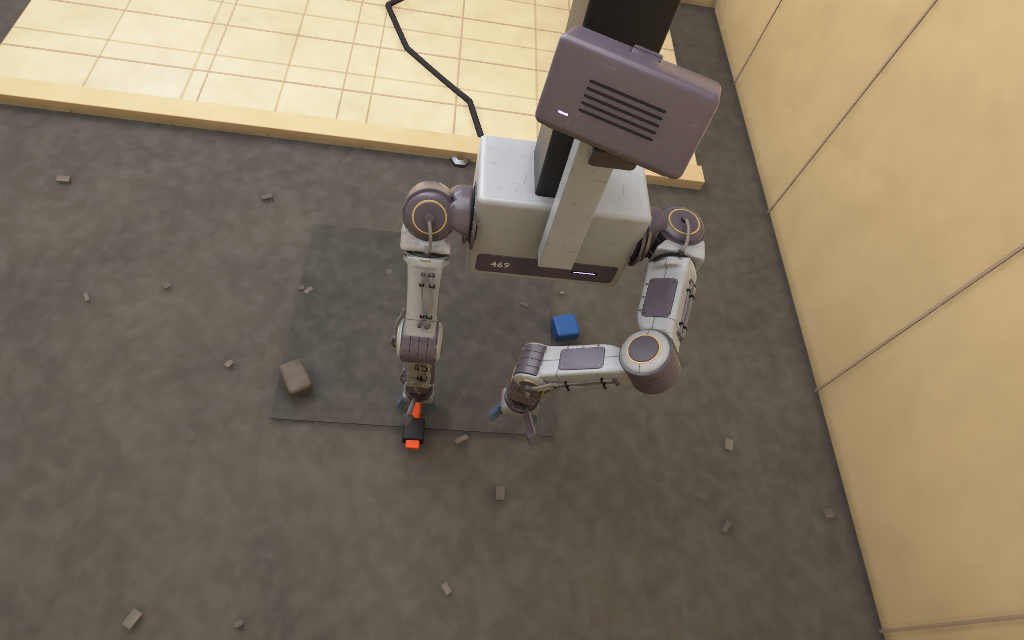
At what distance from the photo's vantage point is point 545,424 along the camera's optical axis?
1645 mm

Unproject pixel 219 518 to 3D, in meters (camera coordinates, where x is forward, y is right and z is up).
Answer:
(1.407, -0.674, -0.457)

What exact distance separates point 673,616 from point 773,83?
6.105ft

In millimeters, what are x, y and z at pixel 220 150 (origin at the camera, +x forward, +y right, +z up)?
(1952, -932, 542)

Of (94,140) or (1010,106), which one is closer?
(1010,106)

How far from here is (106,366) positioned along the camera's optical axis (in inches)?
60.74

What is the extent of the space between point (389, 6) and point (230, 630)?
7.235 ft

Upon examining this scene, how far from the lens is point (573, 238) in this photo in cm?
99.2

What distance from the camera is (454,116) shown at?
85.73 inches

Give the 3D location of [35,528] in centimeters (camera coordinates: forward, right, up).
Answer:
(133.8, -104.4, -45.7)

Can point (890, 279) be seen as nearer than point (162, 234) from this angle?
Yes

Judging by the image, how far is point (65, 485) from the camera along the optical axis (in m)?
1.390

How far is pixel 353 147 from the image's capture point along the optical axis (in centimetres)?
204.9

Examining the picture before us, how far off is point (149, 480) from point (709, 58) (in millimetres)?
2571

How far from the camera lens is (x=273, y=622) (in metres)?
1.320

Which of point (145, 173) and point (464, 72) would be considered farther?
point (464, 72)

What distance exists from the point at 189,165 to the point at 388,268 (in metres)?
0.722

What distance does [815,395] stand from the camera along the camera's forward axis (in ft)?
6.040

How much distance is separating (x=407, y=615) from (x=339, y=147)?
1449 millimetres

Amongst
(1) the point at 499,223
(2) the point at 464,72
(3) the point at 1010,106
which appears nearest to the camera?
(1) the point at 499,223

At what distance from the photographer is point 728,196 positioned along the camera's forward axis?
7.279ft

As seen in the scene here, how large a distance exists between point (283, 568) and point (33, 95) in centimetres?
166.2

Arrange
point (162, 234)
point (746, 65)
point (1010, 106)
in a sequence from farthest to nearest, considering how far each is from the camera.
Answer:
point (746, 65), point (162, 234), point (1010, 106)
